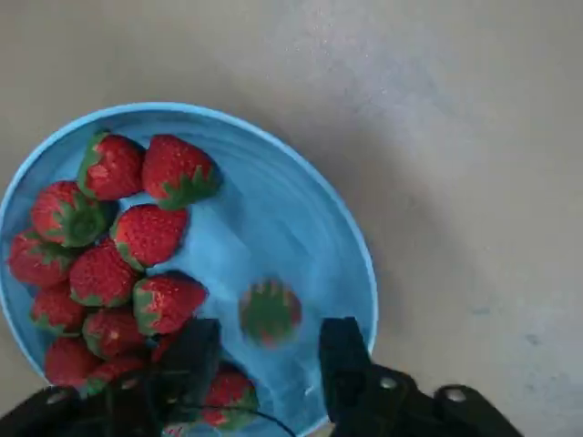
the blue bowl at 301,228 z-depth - 17.9 centimetres
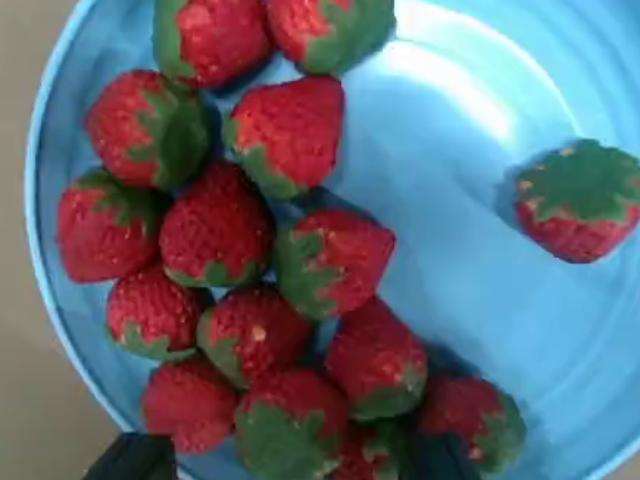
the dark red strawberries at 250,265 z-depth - 15.9 centimetres
